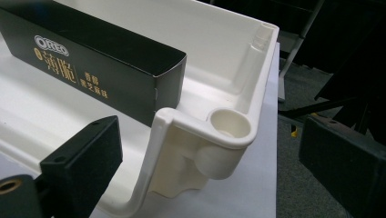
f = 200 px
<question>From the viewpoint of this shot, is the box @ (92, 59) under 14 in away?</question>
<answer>Yes.</answer>
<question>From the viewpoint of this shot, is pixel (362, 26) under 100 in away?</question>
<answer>Yes.</answer>
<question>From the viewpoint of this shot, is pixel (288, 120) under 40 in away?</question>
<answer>No.</answer>
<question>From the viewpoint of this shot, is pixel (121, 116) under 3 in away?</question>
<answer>No.</answer>
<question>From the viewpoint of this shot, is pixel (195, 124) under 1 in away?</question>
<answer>No.</answer>
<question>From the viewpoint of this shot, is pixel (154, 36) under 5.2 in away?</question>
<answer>No.</answer>
